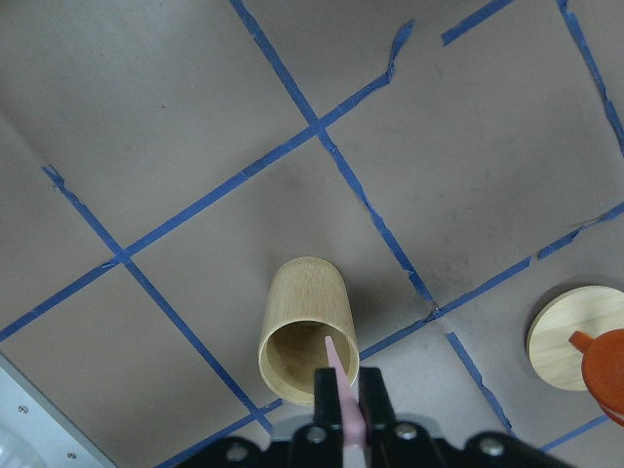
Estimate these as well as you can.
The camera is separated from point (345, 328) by 14.2 in.
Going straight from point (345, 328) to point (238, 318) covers 6.5 in.
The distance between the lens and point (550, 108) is 16.5 in.
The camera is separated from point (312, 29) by 15.6 in.
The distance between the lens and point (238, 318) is 19.2 in.
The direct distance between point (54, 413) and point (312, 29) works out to 19.9 in.
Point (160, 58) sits 15.9 in from the camera.
